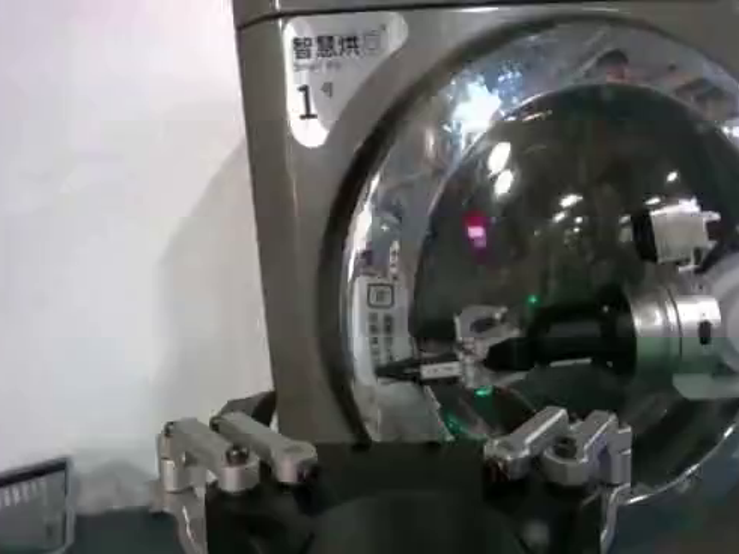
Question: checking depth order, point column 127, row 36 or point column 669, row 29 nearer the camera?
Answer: Point column 669, row 29.

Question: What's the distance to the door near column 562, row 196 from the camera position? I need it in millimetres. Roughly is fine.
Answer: 526 mm.

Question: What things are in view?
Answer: A grey machine with a round, shiny door, a robot gripper, a white wall and part of a basket-like object are in view.

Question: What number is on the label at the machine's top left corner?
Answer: The label shows the number 1.

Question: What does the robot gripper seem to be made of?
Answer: It seems to be made of silver metal and black parts.

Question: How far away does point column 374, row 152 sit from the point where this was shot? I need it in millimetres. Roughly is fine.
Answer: 478 mm.

